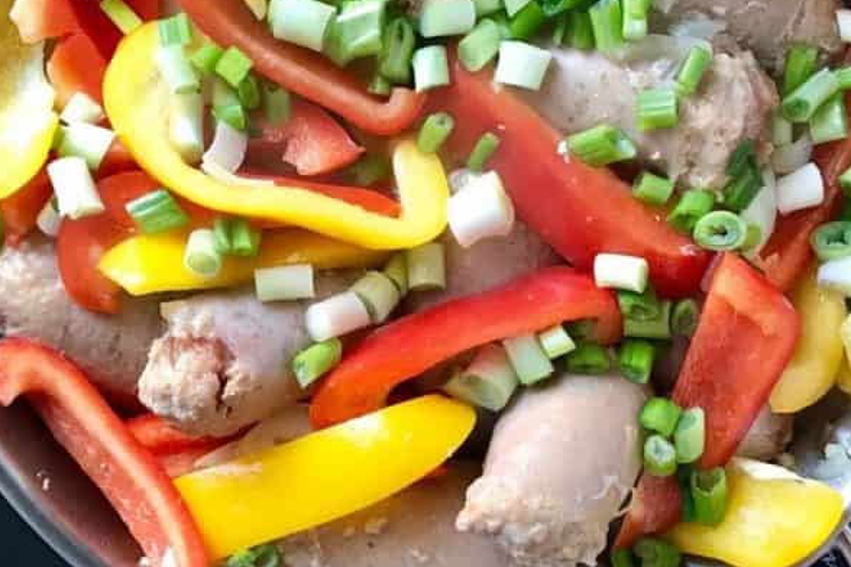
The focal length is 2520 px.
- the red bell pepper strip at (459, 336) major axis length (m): 0.075
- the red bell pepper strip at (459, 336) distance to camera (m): 0.621
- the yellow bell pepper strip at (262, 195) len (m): 0.088
